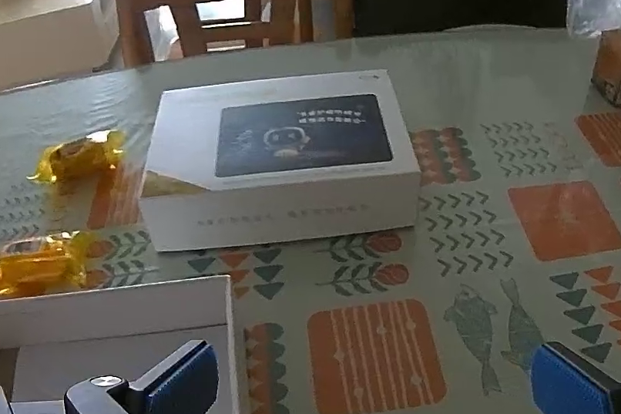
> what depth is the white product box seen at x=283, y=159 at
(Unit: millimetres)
510 millimetres
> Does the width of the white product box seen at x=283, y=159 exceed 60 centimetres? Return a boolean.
false
